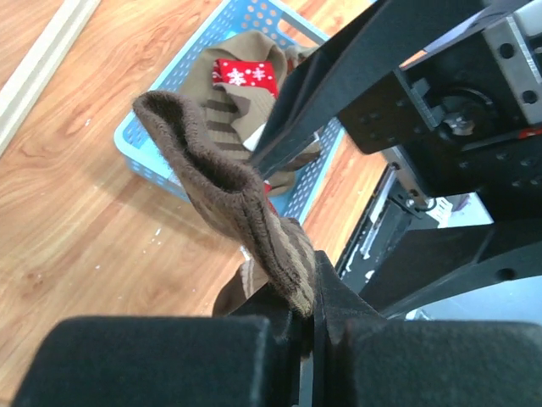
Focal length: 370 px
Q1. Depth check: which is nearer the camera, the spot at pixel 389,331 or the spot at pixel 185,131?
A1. Pretty sure it's the spot at pixel 389,331.

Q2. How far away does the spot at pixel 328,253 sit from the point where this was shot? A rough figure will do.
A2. Estimated at 501 mm.

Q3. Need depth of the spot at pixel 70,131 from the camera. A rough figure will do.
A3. Roughly 441 mm.

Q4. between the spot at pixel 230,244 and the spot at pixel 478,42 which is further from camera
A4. My answer is the spot at pixel 230,244.

